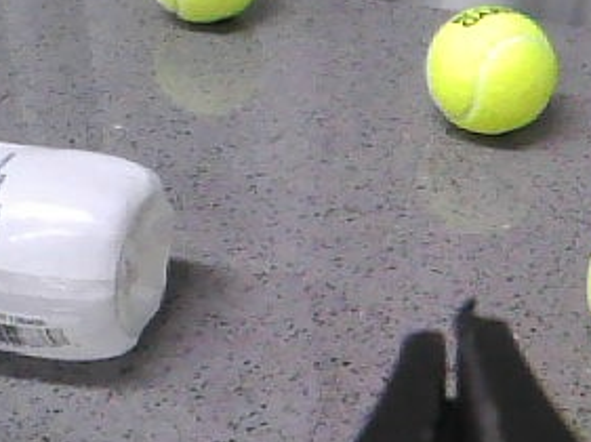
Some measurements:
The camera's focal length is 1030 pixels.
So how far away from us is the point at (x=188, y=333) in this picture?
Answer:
The depth is 42.0 cm.
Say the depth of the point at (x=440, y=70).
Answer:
That's 51.5 cm.
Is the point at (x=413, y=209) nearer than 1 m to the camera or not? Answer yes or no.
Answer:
yes
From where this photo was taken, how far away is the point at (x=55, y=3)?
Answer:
I'd say 66.3 cm.
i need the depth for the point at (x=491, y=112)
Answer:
That's 50.8 cm.
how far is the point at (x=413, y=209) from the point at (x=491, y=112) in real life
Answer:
Straight line: 6.9 cm.
